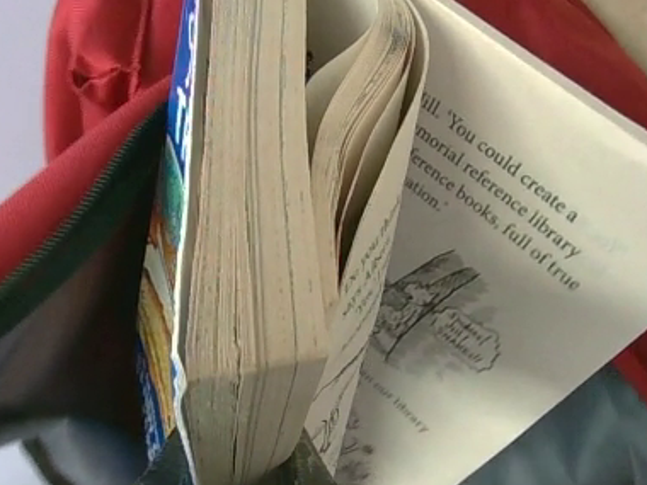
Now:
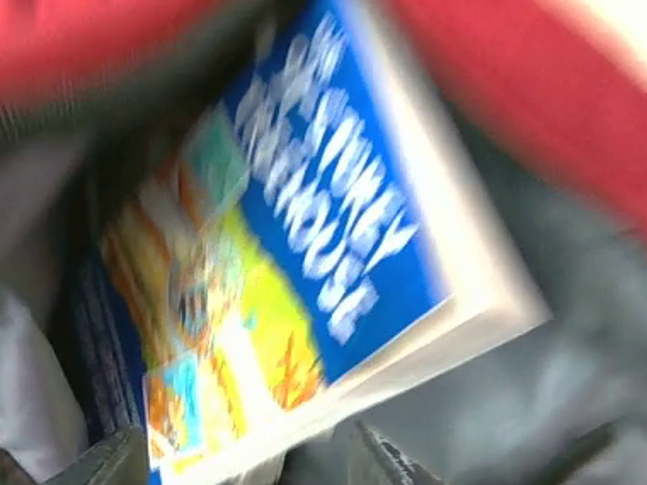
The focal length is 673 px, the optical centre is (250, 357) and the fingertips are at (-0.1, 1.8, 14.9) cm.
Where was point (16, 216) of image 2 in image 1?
[44, 351]
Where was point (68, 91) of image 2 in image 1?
[27, 261]
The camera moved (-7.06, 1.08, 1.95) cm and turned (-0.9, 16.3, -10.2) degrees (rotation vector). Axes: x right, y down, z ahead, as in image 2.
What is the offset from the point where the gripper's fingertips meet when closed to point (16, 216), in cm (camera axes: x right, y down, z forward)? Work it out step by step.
Match in image 1: (44, 351)
Lens distortion: small
Corrected for the turn = (44, 351) rotated by (0.9, -16.3, 10.2) degrees = (-185, 278)
Disparity in x = -185 - 16 = -201 px
Pixels from centre = -185 - 250 = -435 px
Depth = (focal length * move right - pixels from centre * move ahead) / disparity = (673 * (-7.06) - (-435) * 1.95) / (-201) = (-4751.38 - (-848.25)) / (-201) = -3903.13 / (-201) = 19.4 cm
Right of the camera = (x - centre x) * depth / focal length = (16 - 250) * 19.4 / 673 = -6.7 cm
Down from the camera = (y - centre y) * depth / focal length = (216 - 357) * 19.4 / 673 = -4.1 cm
Offset = (right, down, depth) - fingertips = (-6.7, -4.1, 19.4) - (-0.1, 1.8, 14.9) = (-6.6, -5.9, 4.5) cm
Is that point where the fingertips would close? no
